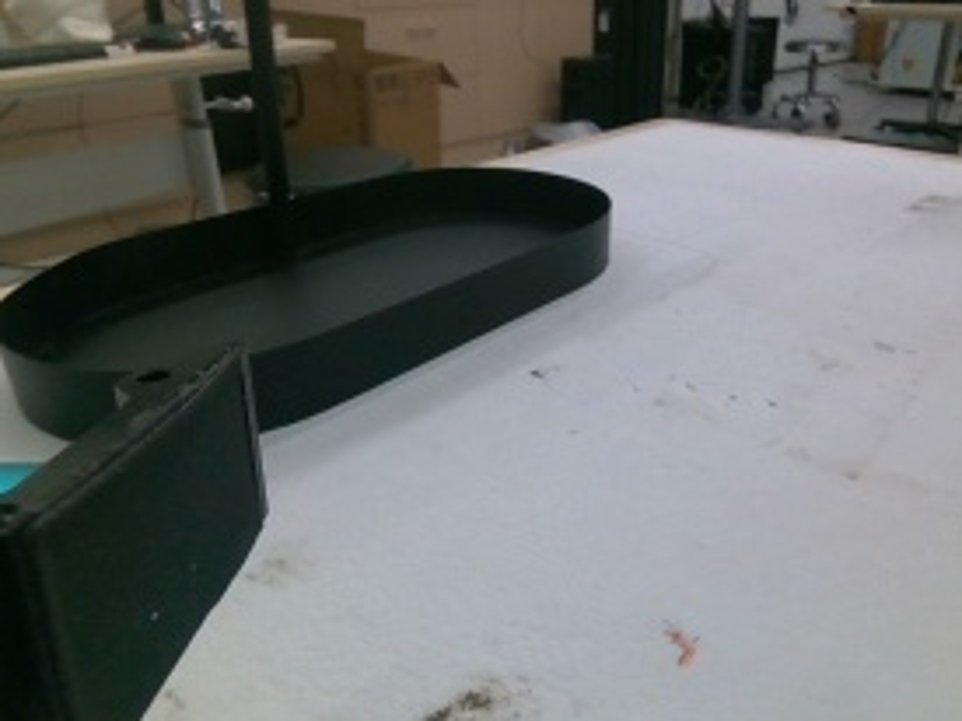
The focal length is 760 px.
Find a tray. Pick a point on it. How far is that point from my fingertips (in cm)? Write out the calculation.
Where the fingertips would meet: pixel (610, 386), depth ~ 11.4 cm
Tray: pixel (348, 278), depth ~ 38.9 cm
Forward = object depth - fingertip depth = 38.9 - 11.4 = 27.5 cm
Right of the fingertips ~ -11.1 cm
Down from the fingertips ~ -3.7 cm
Distance = sqrt(forward**2 + right**2 + down**2) = sqrt(27.5**2 + (-11.1)**2 + (-3.7)**2) = 29.9 cm
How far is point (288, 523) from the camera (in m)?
0.220
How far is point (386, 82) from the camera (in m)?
2.117
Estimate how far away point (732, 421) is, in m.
0.268
